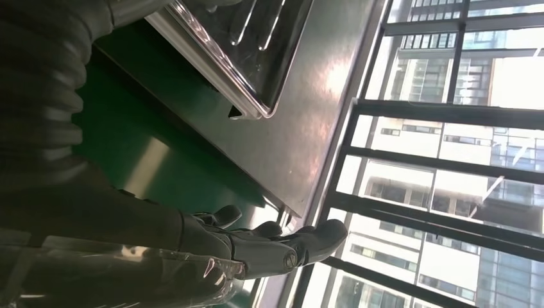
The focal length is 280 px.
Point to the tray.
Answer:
[224, 76]

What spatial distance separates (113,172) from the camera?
287 millimetres

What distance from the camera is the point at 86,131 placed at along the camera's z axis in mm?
259

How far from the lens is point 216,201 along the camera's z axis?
435mm

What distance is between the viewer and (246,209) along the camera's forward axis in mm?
508

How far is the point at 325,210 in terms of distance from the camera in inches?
116.09
